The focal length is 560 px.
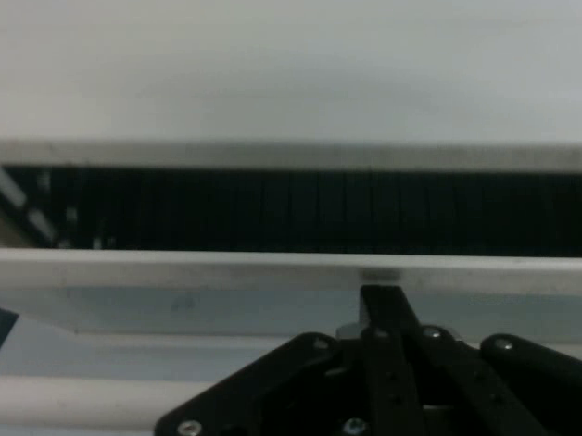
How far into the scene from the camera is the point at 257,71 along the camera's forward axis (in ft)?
0.660

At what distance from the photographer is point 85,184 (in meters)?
0.376

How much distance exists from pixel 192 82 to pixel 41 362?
0.351m

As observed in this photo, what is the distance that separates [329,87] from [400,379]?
0.377ft

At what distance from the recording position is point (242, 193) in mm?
477

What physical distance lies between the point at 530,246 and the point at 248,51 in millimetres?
330

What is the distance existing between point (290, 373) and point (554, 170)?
0.123 metres

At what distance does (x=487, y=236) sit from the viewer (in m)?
0.454

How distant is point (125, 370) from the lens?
45.3cm

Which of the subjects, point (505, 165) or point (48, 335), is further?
point (48, 335)

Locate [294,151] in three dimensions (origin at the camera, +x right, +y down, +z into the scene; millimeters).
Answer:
(1, -23, 189)

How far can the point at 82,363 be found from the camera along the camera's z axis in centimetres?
45.8

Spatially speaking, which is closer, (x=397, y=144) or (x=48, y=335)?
(x=397, y=144)

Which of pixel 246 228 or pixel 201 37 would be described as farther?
pixel 246 228

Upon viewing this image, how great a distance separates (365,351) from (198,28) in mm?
144

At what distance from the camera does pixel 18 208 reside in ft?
0.981

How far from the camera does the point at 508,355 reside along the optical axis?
0.130 metres

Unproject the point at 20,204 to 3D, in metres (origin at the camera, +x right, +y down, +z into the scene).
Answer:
(-0.144, -0.007, 0.301)

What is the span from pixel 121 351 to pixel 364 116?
347mm

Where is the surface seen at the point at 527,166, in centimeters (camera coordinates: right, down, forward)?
(7.9, -1.7, 18.8)

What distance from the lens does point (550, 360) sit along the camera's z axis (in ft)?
0.420
